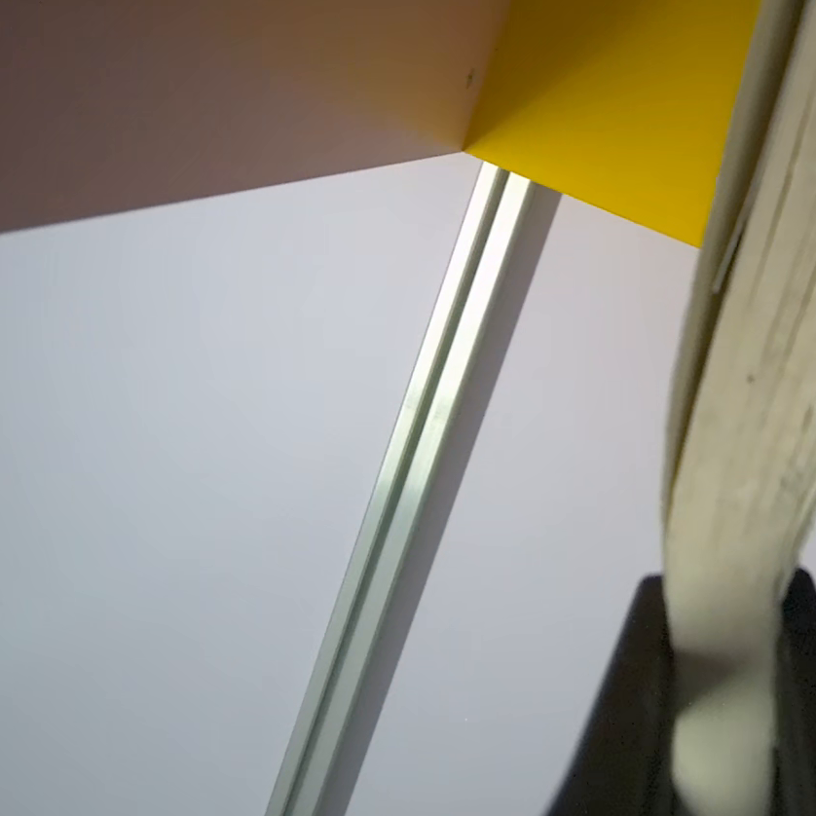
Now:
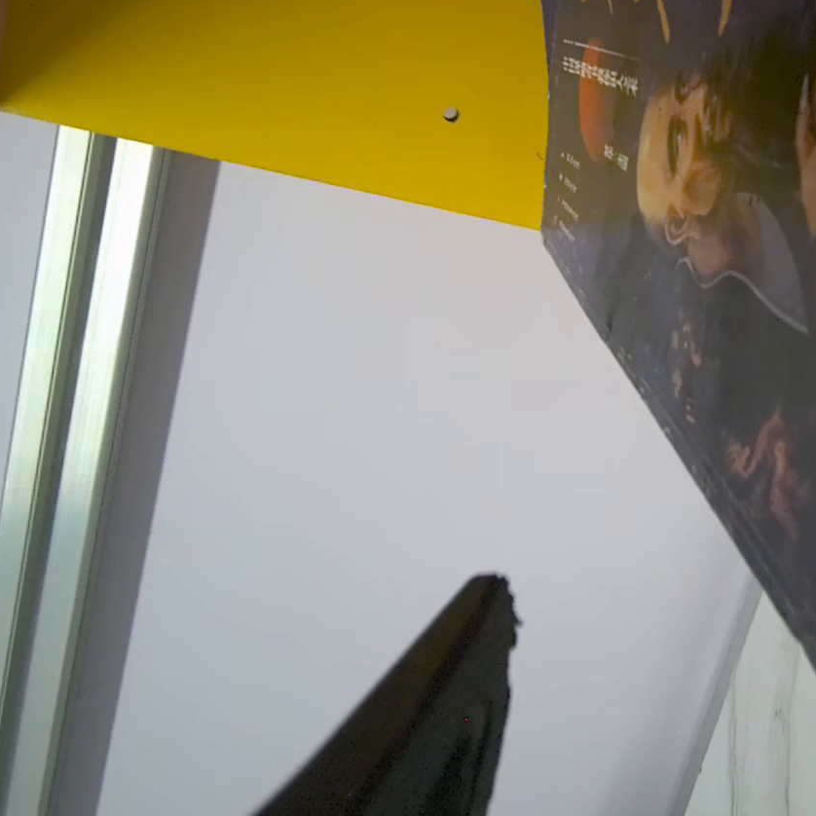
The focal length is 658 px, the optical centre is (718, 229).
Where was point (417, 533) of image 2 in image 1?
[639, 528]
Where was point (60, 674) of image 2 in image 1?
[401, 559]
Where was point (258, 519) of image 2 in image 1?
[534, 482]
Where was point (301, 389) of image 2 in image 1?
[578, 386]
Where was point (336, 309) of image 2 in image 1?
[611, 327]
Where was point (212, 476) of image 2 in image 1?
[512, 439]
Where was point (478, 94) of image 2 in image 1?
hidden
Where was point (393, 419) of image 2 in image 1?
[637, 425]
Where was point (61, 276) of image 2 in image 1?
[461, 270]
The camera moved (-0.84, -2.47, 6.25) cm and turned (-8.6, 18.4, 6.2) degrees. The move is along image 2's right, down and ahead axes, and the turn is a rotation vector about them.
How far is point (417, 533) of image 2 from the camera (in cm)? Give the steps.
Match in image 1: (639, 528)
Lens distortion: small, but non-square pixels can throw off triangulation
Estimated depth ≈ 37.9 cm
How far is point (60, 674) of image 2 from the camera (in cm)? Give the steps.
Match in image 1: (401, 559)
Lens distortion: small, but non-square pixels can throw off triangulation
Estimated depth ≈ 29.9 cm
